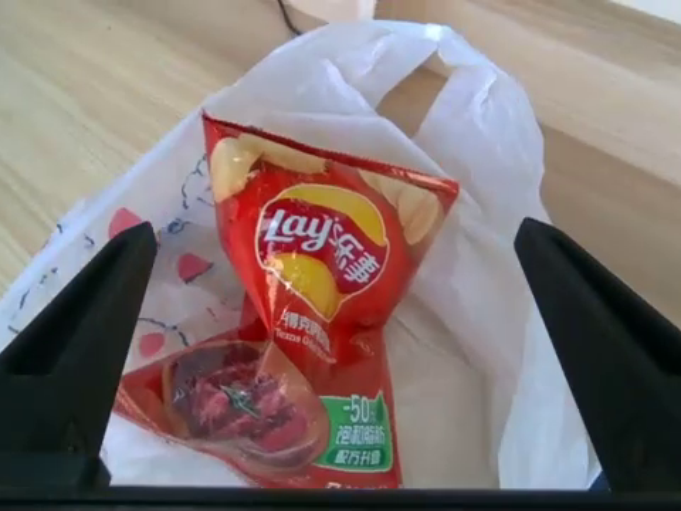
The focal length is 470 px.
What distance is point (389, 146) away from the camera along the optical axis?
11.77 inches

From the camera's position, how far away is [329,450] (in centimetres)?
18.7

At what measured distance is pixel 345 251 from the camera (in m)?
0.22

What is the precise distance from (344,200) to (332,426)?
102mm

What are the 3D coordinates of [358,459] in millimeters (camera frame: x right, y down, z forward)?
(7, 85, 192)

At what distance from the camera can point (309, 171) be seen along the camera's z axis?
22.6cm

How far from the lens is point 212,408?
0.18m

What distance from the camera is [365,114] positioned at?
0.981 ft

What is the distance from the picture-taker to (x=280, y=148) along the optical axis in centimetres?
22.9

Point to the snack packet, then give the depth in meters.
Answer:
(236, 405), 0.179 meters

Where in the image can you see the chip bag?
[328, 256]

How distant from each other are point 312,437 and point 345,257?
0.08 meters

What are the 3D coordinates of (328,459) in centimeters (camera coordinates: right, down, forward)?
(-0.5, 8.3, 18.7)

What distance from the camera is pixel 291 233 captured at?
20.8 cm
